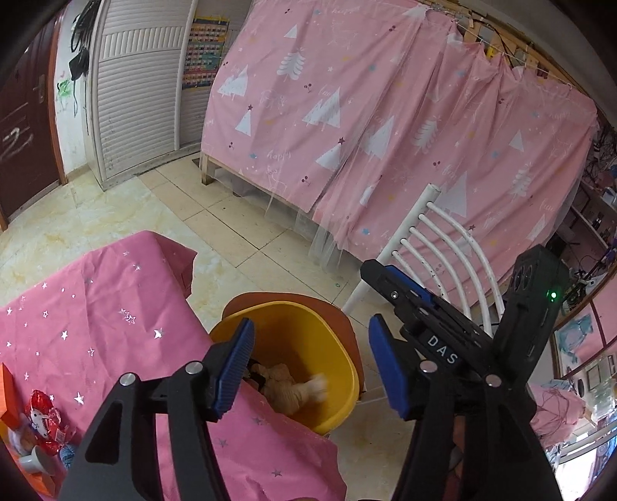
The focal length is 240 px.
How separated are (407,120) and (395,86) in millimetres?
187

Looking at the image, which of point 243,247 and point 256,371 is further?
point 243,247

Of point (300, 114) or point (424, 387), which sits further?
point (300, 114)

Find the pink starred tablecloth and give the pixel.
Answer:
(96,308)

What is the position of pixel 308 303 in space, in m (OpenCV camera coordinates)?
(-0.005, 0.116, 0.678)

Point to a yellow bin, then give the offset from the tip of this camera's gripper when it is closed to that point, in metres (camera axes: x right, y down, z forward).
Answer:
(332, 346), offset (0.037, 0.106, 0.249)

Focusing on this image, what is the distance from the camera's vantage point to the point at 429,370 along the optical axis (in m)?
0.071

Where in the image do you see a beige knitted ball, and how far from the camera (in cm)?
(292, 387), 44.6 cm

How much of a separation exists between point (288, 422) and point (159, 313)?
18.8cm

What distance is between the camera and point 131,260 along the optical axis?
236 millimetres

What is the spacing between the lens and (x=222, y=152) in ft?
4.276

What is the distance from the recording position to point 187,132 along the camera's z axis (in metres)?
1.692

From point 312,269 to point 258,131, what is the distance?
0.835 metres

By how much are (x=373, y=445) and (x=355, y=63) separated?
1705mm

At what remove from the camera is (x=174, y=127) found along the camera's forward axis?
1512mm

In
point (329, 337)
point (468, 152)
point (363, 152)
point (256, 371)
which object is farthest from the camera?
point (363, 152)

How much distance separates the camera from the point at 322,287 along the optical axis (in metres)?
1.268

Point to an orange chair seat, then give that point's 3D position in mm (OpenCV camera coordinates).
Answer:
(344,321), at (100, 169, 666)

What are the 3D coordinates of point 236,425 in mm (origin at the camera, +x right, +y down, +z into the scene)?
(-65, 144, 167)

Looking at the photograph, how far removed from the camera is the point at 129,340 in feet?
0.590

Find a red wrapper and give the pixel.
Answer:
(44, 418)

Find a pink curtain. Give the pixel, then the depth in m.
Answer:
[385, 115], 0.869 m

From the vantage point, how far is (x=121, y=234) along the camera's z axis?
109.5 cm
